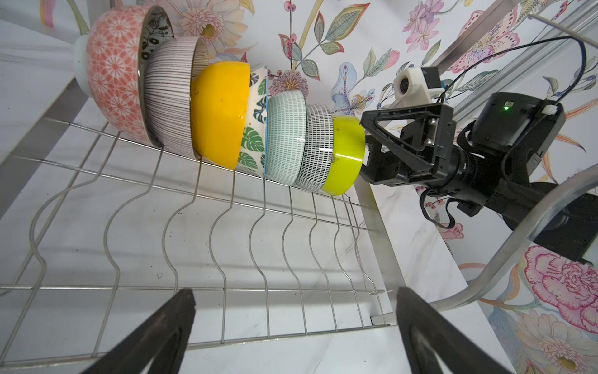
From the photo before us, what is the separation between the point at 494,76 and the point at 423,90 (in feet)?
1.52

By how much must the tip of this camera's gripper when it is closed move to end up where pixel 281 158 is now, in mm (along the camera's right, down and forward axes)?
(-17, -76, 137)

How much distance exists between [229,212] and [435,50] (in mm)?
525

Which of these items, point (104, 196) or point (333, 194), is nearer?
point (104, 196)

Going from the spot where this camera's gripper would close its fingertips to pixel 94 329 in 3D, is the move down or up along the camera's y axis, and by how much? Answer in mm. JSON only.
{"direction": "down", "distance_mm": 52}

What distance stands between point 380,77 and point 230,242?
46.3 centimetres

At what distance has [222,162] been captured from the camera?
0.23 metres

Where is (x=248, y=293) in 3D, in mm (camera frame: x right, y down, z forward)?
(-51, 111, 224)

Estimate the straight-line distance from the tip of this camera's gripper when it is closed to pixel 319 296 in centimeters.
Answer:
19.2

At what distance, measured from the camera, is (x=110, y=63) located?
152 mm

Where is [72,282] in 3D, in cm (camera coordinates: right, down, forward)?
(-17.3, 7.2, 16.2)

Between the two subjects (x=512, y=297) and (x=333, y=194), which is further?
(x=512, y=297)

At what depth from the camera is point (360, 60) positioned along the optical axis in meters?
0.44

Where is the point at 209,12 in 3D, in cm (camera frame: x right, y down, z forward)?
(-13.1, -24.0, 31.6)

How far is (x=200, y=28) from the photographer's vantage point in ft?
1.08

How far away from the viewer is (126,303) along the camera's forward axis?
0.563 ft

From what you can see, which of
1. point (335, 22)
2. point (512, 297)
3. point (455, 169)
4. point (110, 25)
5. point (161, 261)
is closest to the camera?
point (110, 25)

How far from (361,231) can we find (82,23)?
0.52m

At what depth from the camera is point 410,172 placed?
0.778ft

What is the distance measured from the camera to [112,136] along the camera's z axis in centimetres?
23.0

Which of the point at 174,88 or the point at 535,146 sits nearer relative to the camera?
the point at 174,88

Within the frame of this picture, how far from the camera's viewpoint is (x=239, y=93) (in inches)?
7.65

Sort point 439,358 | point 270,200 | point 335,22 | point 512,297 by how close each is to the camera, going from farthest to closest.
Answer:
point 512,297
point 335,22
point 270,200
point 439,358

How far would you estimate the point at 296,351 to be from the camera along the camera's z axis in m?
0.22

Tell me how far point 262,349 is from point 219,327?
47 millimetres

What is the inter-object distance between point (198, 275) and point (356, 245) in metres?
0.24

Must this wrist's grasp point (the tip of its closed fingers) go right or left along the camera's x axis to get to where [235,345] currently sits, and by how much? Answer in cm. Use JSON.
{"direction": "left", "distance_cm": 5.7}
